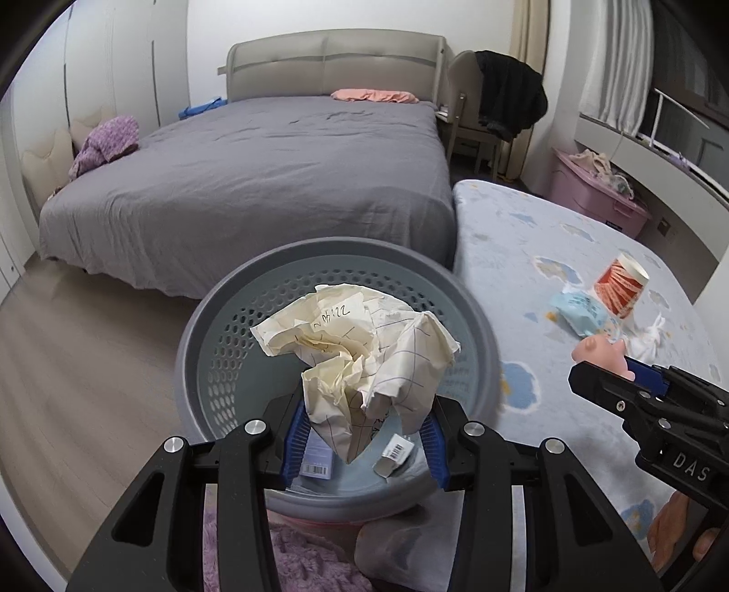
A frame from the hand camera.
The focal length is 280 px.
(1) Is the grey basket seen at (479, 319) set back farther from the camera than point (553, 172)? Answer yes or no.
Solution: No.
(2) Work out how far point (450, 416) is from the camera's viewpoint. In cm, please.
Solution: 9 cm.
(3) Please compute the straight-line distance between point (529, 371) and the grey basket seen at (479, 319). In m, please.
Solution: 0.07 m.
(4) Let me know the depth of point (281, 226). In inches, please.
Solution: 16 in.
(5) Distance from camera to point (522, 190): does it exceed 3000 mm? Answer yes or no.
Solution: No.
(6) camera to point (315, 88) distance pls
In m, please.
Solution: 1.74 m.
